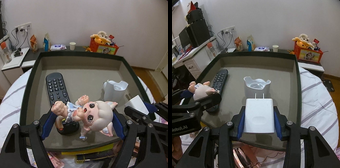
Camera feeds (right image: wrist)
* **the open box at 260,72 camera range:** 0.250m
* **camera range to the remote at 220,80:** 0.227m
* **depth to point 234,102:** 0.194m
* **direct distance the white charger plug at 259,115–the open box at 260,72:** 0.172m
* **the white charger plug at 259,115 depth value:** 0.096m
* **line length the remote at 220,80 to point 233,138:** 0.198m
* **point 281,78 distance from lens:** 0.222m
